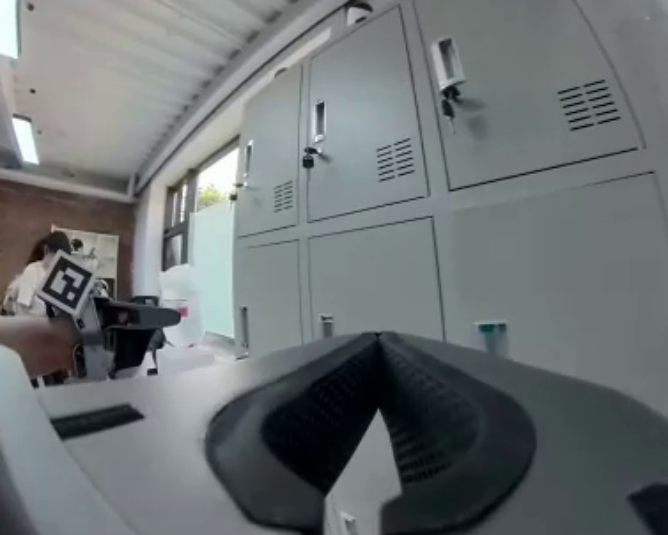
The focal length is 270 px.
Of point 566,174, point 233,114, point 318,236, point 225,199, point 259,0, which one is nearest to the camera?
point 566,174

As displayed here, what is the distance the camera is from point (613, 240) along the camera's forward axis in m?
0.20

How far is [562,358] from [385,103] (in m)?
0.47

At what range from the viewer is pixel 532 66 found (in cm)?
23.1

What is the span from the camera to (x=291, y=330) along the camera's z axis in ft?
1.88

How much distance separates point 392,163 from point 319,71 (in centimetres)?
33.6

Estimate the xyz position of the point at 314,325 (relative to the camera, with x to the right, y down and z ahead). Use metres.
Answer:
(-0.038, 0.110, 0.525)

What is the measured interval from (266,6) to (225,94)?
2.607 feet

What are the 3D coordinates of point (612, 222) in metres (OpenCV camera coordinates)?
(0.305, -0.032, 0.201)

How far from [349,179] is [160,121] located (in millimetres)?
3077

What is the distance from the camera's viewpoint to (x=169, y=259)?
363.9 cm

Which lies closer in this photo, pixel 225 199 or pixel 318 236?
pixel 318 236

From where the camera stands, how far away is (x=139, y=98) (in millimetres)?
1991

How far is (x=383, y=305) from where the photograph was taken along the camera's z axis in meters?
0.42

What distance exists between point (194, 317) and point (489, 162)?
1.78 m

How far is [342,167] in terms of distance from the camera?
468 millimetres

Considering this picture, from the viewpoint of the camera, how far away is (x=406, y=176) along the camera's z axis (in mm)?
379

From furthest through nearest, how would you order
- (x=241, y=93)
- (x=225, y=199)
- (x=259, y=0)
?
(x=225, y=199) → (x=241, y=93) → (x=259, y=0)

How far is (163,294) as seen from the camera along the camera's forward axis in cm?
162.4

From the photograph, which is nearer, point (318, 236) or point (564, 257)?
point (564, 257)

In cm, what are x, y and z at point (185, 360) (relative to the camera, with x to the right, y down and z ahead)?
(-87.3, 56.8, 154.0)

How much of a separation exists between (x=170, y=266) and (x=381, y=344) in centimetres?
417.4

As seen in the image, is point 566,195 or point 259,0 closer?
point 566,195
